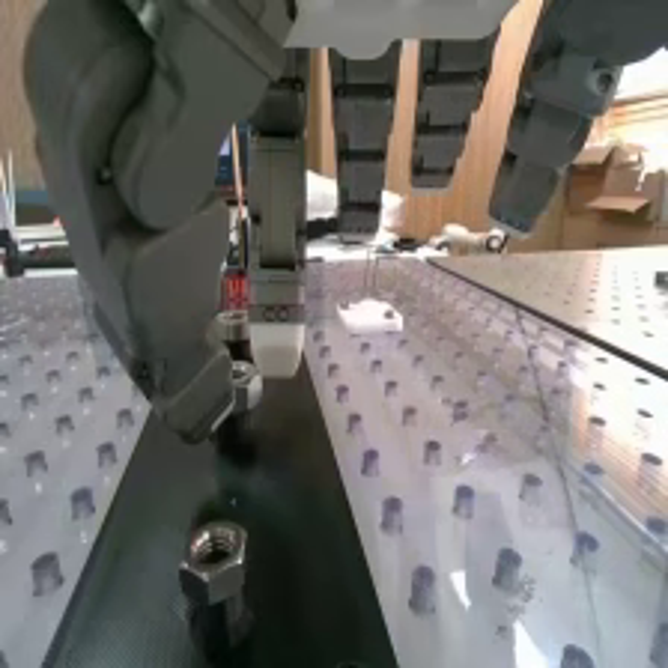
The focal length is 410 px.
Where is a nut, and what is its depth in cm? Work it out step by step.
Location: (213, 571)
Endpoints: (183, 563), (243, 563)
Apparent span = 243 − 183 = 60 px
True span ≈ 1.2 cm
Depth = focal length × true span / apparent span = 410 × 1.2 / 60 = 8.2 cm
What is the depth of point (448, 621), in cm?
9.6
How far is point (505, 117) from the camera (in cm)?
273.0
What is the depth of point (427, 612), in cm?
9.8
